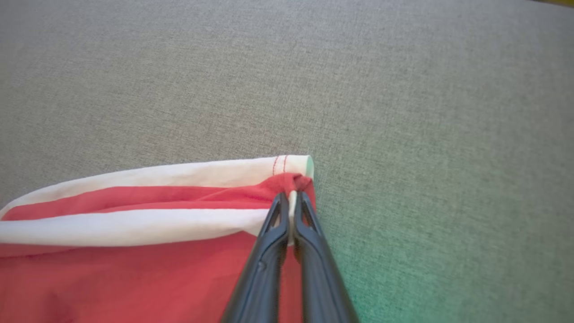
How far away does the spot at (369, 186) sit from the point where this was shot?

141 millimeters

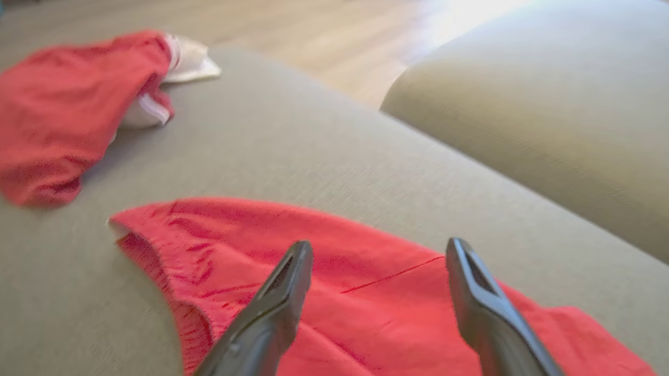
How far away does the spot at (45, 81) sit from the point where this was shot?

359 millimeters

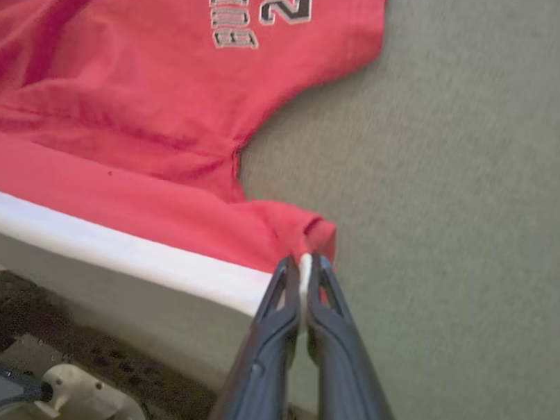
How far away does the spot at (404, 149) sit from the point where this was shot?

197 millimeters

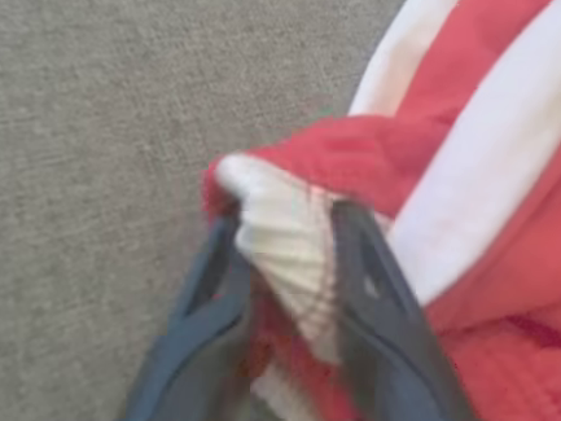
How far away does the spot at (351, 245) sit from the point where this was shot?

89 millimeters

